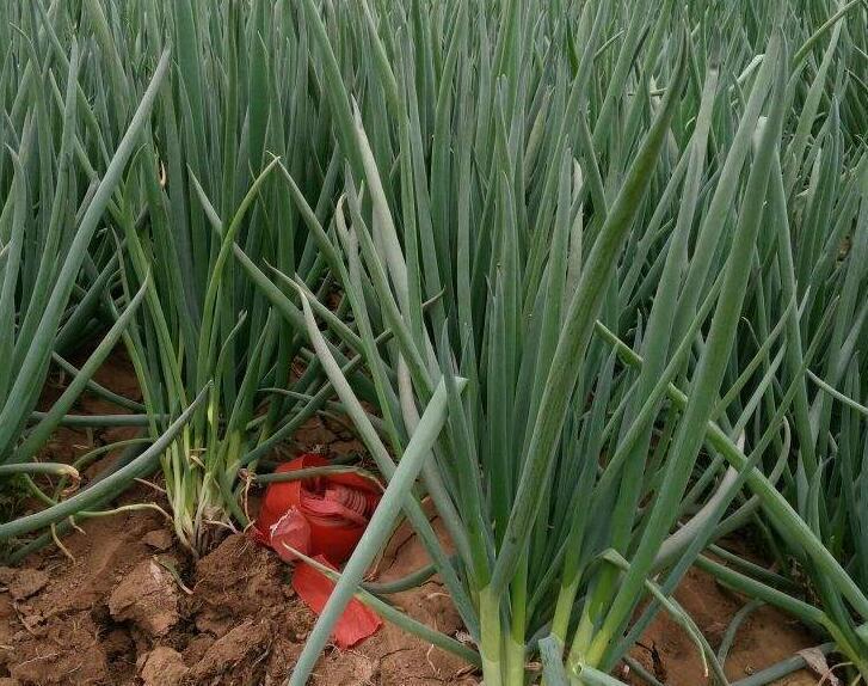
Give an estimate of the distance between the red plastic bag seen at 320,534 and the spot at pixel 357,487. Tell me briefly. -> About 60 mm, straight-line.
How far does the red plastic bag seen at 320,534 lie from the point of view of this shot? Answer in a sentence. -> The red plastic bag seen at 320,534 sits about 1115 mm away.
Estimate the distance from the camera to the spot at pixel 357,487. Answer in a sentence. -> It's 1152 mm away.
